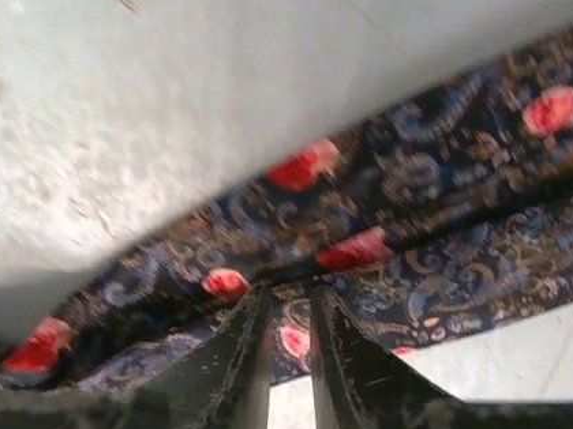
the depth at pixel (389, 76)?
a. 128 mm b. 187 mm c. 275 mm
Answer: a
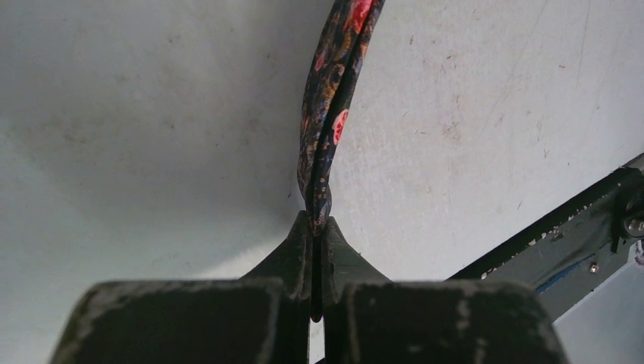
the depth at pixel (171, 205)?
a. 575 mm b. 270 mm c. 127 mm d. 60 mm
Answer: c
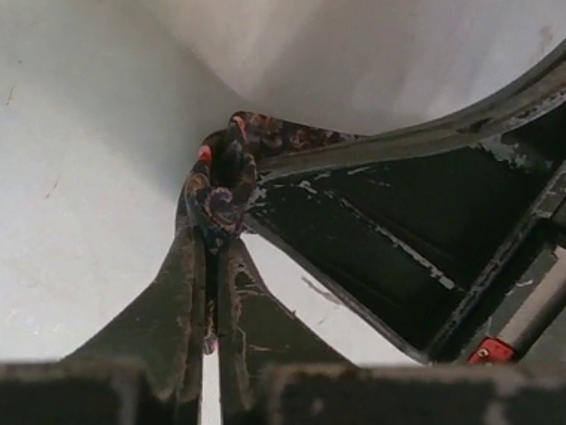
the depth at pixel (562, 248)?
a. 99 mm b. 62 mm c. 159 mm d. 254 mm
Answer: c
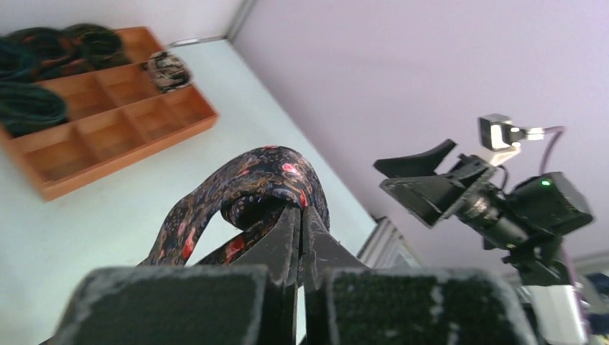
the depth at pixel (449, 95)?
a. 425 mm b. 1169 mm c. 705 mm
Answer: c
